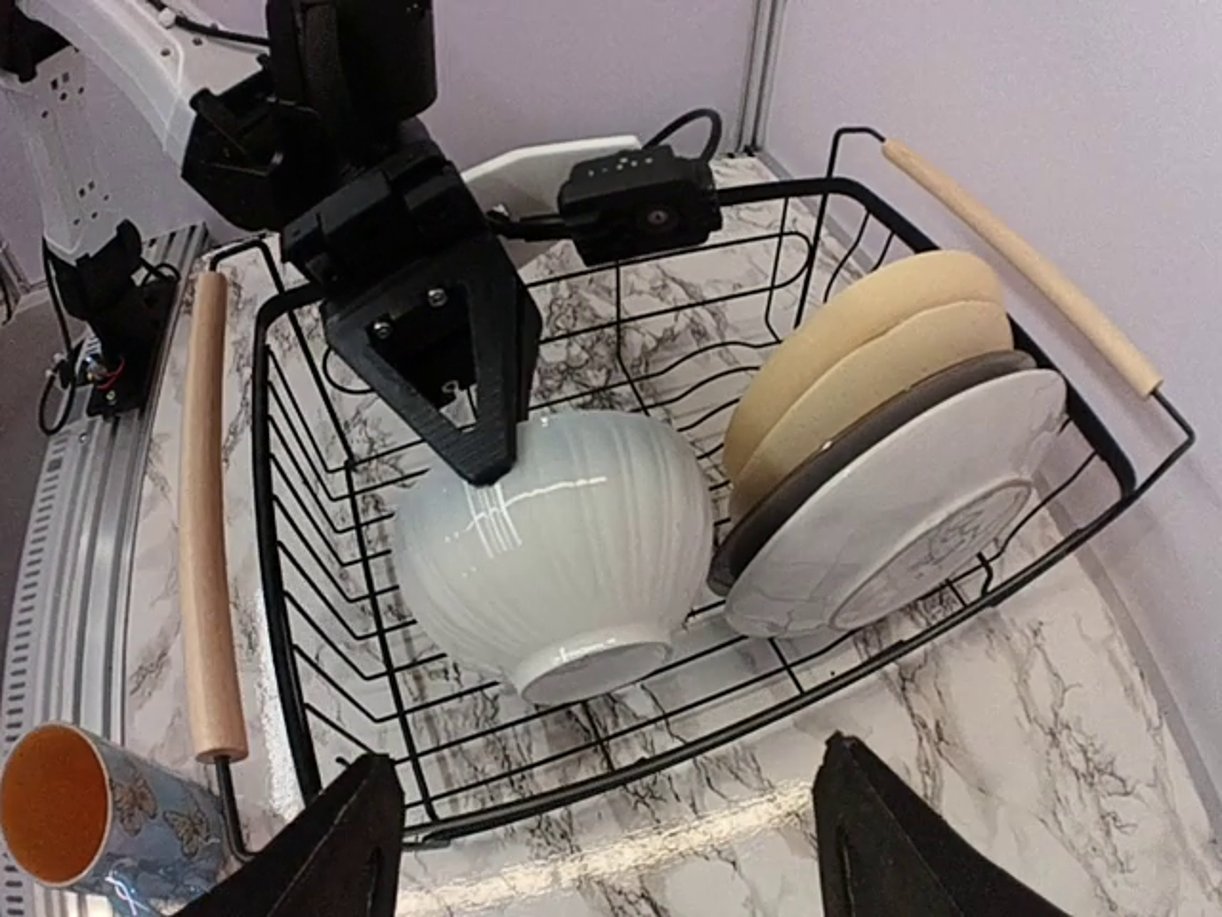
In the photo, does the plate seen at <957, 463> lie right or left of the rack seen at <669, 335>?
right
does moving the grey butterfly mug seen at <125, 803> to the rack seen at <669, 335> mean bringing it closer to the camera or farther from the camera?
farther
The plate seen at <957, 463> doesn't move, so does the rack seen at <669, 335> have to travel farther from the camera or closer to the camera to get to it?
closer
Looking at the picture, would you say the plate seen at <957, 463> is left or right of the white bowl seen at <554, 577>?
right
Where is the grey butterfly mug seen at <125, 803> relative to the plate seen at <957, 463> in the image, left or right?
left
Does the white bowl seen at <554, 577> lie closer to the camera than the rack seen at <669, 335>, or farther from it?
closer
